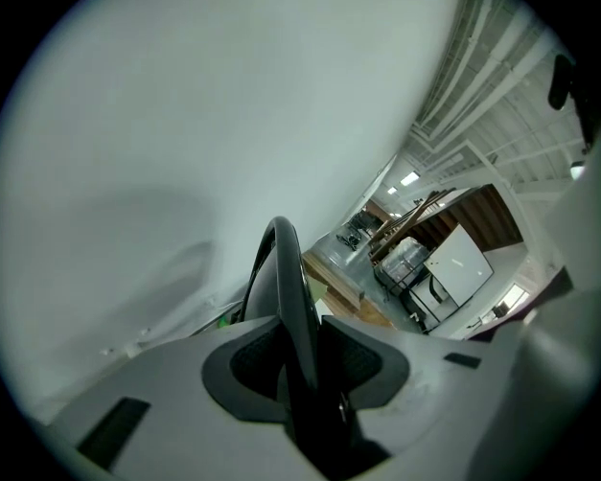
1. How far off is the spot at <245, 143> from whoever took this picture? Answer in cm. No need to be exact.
24
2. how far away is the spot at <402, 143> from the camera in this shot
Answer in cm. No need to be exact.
197
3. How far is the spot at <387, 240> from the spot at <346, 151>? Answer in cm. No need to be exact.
336
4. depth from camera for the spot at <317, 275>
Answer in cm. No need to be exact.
179
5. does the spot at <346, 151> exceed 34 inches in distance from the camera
no
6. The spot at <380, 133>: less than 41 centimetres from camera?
no
